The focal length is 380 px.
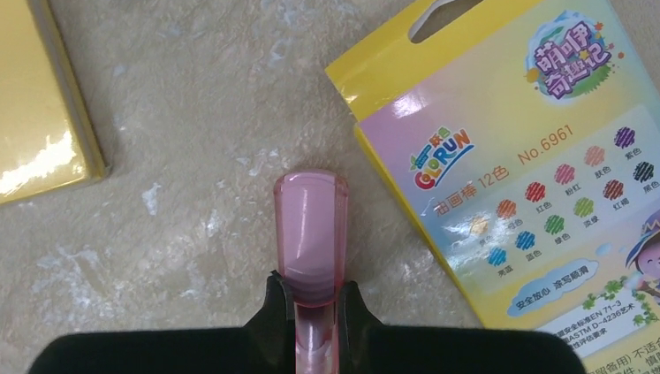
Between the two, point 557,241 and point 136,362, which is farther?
point 557,241

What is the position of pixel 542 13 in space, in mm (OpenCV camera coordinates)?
(67, -55, 122)

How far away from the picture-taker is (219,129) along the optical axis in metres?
0.15

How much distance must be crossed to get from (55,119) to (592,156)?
190 millimetres

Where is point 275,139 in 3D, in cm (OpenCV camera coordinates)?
(-2.1, -1.9, 15.0)

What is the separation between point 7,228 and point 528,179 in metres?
0.21

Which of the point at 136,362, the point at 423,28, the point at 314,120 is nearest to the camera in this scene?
the point at 136,362

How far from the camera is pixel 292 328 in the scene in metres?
0.09

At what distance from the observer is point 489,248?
135mm

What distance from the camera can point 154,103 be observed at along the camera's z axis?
0.487ft

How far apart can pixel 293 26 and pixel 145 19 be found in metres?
0.06

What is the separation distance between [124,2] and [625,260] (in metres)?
0.20

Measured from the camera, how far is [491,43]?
4.88 inches

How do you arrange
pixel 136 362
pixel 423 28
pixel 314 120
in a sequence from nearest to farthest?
pixel 136 362 → pixel 423 28 → pixel 314 120

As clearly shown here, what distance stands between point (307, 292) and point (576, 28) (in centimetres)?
12.4

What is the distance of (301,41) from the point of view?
0.14 meters

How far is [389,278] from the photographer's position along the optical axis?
0.517ft

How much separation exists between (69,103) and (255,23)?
0.246ft

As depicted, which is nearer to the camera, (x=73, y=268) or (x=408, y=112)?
(x=408, y=112)

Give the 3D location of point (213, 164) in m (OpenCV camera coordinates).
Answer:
(-0.046, -0.009, 0.152)

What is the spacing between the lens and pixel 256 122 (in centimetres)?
14.9

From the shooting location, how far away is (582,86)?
125 millimetres

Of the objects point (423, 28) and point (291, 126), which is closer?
point (423, 28)
